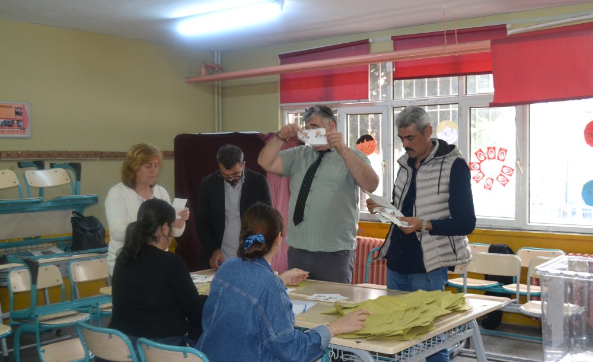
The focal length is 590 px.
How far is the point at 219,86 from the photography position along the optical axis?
7.58 m

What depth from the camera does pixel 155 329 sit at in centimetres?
244

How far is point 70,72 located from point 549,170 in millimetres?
4836

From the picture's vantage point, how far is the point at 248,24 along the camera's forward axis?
19.0 ft

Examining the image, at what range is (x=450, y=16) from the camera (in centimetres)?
548

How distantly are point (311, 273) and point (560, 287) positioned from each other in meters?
1.90

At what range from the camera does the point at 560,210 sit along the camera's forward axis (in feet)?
17.6

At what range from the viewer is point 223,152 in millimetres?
3752

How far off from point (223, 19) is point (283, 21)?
1.94 ft

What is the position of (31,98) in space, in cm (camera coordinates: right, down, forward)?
(-263, -81, 583)

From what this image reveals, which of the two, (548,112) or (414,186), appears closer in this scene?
(414,186)

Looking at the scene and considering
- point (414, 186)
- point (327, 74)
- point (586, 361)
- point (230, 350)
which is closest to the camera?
point (586, 361)

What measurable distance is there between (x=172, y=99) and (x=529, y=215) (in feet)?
13.9

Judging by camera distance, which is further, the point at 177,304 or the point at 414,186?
the point at 414,186

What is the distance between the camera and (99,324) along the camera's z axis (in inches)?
163

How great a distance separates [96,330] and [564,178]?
14.6ft

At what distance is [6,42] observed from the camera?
5605 mm

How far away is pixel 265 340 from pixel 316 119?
144cm

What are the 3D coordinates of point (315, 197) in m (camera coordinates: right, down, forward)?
(0.10, 0.09, 3.19)

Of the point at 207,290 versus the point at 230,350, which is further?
the point at 207,290

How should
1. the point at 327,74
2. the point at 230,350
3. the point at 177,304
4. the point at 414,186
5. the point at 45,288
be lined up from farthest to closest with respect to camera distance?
the point at 327,74, the point at 45,288, the point at 414,186, the point at 177,304, the point at 230,350

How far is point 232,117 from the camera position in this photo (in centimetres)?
749

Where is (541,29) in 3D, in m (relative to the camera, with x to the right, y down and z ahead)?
(2.10, -1.30, 5.05)
